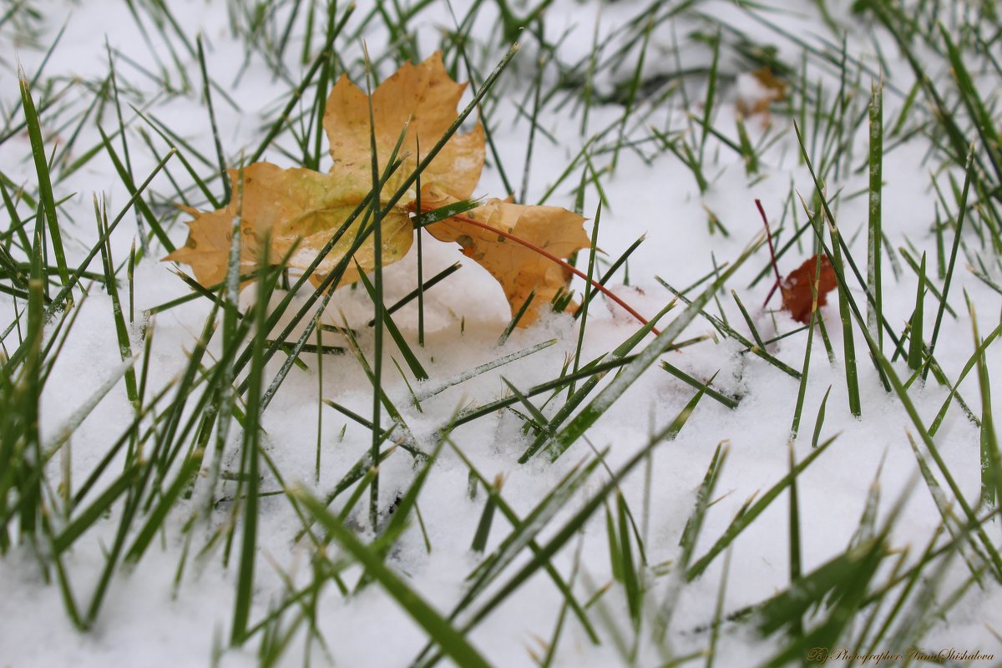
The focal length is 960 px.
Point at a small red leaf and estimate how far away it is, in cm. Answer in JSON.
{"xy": [802, 287], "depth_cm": 27.1}
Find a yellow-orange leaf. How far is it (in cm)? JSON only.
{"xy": [350, 184], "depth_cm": 24.3}
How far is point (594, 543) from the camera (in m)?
0.20
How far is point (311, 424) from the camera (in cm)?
22.5
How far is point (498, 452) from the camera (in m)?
0.22
